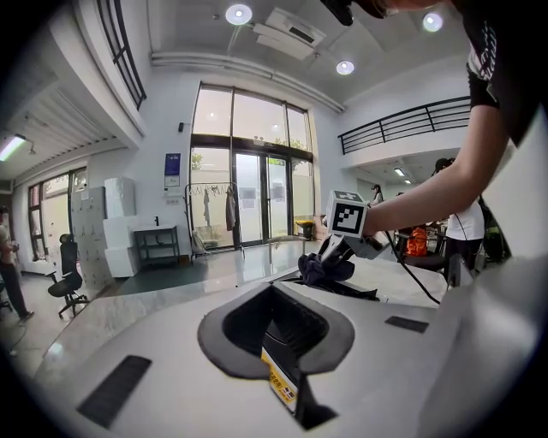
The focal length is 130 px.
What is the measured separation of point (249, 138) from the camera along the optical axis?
2.767m

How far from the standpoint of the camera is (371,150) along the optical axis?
115.55 inches

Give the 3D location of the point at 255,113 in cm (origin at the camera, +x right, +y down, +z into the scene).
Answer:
(-39.9, -278.3, 276.5)

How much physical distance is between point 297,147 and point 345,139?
6.239ft

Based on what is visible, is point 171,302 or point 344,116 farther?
point 344,116

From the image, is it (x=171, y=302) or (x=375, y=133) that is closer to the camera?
(x=171, y=302)

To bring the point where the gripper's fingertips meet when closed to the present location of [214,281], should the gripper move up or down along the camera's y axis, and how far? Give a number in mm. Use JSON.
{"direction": "down", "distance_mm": 174}

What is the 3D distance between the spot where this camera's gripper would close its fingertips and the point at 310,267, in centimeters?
19.8

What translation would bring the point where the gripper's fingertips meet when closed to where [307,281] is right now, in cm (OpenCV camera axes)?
(7.9, 9.2, 17.4)

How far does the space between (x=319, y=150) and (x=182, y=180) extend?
3641mm

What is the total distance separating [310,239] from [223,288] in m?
3.435

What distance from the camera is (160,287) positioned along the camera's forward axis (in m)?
1.300

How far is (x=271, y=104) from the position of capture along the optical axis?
2937 millimetres

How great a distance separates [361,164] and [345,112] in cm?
205.3

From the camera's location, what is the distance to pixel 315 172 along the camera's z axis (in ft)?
11.937

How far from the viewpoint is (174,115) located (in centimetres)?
176.7

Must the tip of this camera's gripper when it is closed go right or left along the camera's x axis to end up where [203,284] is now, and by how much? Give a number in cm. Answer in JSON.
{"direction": "left", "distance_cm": 25.2}

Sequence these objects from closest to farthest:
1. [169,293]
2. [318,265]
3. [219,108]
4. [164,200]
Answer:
[318,265], [169,293], [164,200], [219,108]

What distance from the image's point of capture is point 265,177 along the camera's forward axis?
10.097 feet

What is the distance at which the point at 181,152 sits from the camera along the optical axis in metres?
1.967

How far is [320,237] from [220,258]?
99.34 inches

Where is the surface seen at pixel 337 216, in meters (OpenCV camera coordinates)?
(0.119, -0.007, 0.216)

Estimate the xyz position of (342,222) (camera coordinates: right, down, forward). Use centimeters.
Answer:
(12.7, 0.4, 21.5)

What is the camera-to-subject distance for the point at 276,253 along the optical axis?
2.498 metres

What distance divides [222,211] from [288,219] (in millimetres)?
1740

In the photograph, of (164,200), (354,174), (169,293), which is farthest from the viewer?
(354,174)

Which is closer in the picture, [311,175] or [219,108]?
[219,108]
